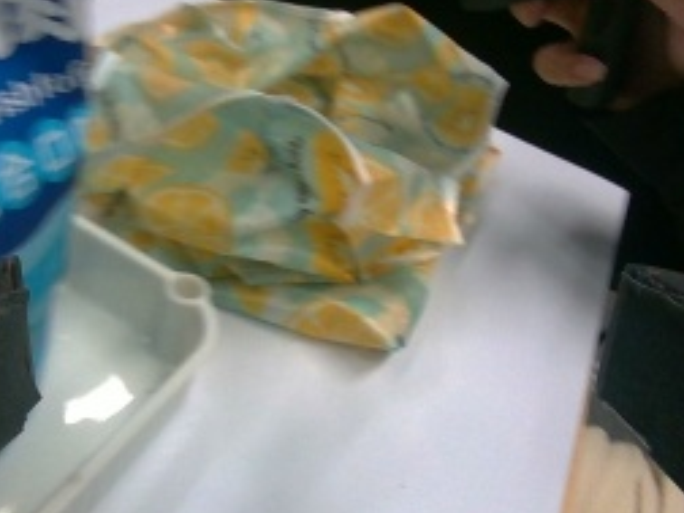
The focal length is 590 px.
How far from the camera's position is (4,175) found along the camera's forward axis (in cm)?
13.4

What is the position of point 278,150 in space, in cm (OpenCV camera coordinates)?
(-2.4, -3.9, 21.9)

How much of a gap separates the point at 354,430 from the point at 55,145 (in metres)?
0.159

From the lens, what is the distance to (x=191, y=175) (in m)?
0.243

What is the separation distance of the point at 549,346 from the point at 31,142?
0.272 meters

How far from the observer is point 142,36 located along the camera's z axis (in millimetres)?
364

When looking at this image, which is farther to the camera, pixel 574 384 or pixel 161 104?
pixel 574 384

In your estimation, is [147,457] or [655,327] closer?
[655,327]

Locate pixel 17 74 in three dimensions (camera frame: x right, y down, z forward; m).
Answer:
(-0.078, -0.044, 0.133)

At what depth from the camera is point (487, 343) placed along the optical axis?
1.016 ft

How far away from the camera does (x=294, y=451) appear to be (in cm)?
22.5

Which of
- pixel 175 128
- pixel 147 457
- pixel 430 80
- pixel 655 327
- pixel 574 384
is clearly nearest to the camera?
pixel 655 327

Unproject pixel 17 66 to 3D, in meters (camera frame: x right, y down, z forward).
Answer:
(-0.078, -0.046, 0.133)

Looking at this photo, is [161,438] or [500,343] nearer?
[161,438]

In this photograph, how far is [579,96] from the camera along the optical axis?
1.042 ft

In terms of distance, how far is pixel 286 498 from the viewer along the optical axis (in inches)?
8.27

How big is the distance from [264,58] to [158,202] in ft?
0.655

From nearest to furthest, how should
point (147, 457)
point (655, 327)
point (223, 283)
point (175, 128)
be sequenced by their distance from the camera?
point (655, 327)
point (147, 457)
point (175, 128)
point (223, 283)

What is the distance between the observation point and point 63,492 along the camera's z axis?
0.162 metres

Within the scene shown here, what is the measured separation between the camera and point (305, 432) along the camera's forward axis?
233 mm

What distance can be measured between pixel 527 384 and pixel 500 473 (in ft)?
0.193

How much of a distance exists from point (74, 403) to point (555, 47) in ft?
0.912

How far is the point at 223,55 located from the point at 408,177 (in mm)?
192
